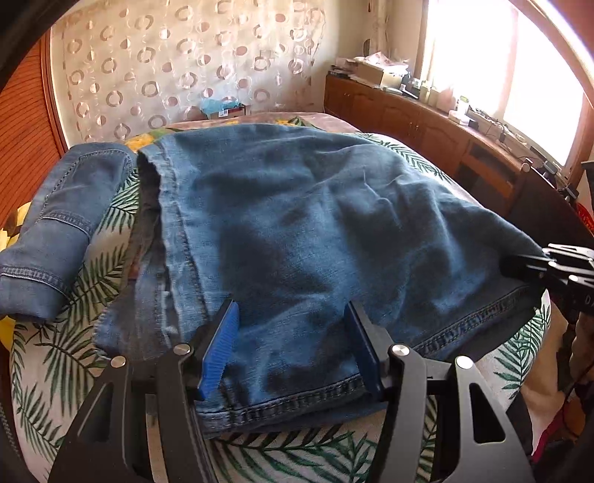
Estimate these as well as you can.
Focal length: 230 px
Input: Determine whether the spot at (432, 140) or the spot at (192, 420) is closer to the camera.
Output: spot at (192, 420)
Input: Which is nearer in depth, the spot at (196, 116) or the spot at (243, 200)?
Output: spot at (243, 200)
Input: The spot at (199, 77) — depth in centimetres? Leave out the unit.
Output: 128
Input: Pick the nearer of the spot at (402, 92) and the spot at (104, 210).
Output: spot at (104, 210)
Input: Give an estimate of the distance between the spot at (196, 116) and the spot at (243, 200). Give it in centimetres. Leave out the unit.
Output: 183
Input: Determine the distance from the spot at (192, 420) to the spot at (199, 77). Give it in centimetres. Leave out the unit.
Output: 196
